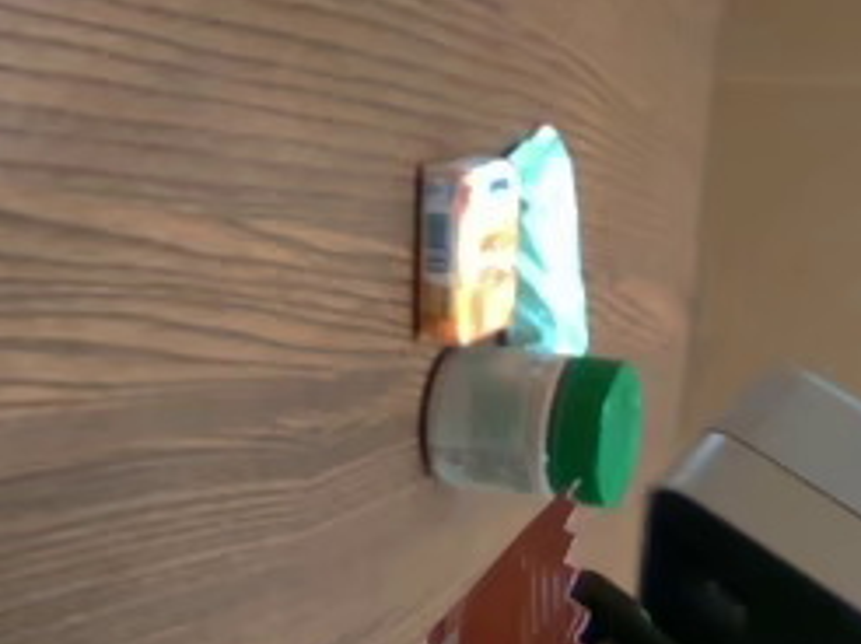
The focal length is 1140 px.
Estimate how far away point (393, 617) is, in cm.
51.1
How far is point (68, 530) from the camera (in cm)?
31.0
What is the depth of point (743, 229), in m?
0.967
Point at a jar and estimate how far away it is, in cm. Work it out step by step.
Location: (533, 418)
Opposite edges: (523, 491), (543, 356)
Apparent span = √((543 − 523)² + (491 − 356)²) = 136 px
True span ≈ 5.9 cm
Distance from the camera = focal length × true span ÷ apparent span = 1140 × 5.9 ÷ 136 = 49.5 cm
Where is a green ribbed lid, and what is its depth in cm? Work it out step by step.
Location: (603, 400)
Opposite edges: (596, 358), (596, 505)
Apparent span = 505 − 358 = 147 px
True span ≈ 6.3 cm
Distance from the camera = focal length × true span ÷ apparent span = 1140 × 6.3 ÷ 147 = 48.9 cm
